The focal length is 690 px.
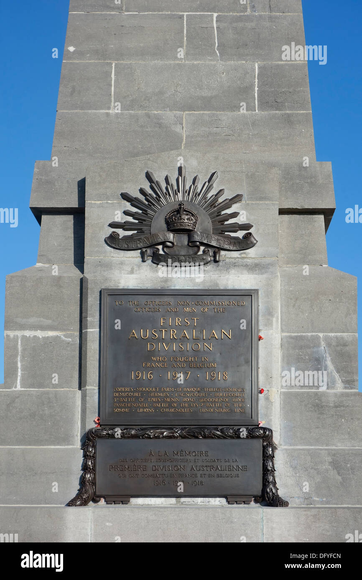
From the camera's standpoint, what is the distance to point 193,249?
37.1ft

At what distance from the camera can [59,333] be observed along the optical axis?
1138 cm

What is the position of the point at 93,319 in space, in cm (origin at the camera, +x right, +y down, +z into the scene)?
(-142, 47, 1110)

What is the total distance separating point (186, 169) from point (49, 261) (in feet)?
9.35

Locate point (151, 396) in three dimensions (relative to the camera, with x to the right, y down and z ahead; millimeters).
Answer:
(-469, 1675, 10766)

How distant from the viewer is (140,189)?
11500mm

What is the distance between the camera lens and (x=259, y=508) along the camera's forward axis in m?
10.3

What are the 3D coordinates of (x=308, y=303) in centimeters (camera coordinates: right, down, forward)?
(211, 22, 1138)

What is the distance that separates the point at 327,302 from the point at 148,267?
3027 millimetres

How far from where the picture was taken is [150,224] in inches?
448

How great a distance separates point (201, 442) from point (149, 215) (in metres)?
3.77

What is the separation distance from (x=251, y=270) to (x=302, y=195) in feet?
5.79

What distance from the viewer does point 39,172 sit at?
12266 mm

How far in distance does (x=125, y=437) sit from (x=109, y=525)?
131cm

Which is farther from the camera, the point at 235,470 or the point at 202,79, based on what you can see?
the point at 202,79

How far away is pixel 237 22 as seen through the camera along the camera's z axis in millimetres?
12977

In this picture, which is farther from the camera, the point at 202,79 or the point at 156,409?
the point at 202,79

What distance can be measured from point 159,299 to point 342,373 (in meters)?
3.21

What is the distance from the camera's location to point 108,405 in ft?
35.5

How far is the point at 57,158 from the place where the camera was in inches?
487
